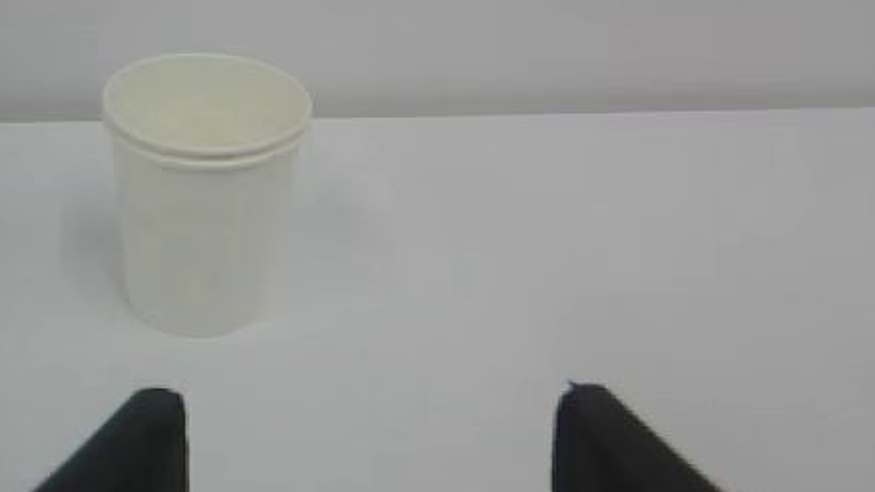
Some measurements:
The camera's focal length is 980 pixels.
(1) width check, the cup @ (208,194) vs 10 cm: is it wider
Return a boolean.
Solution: false
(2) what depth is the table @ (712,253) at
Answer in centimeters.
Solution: 45.0 cm
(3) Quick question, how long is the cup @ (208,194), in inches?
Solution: 4.1 in
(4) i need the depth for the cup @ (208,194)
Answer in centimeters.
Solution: 31.6 cm
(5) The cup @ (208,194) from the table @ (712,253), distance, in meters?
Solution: 0.251 m
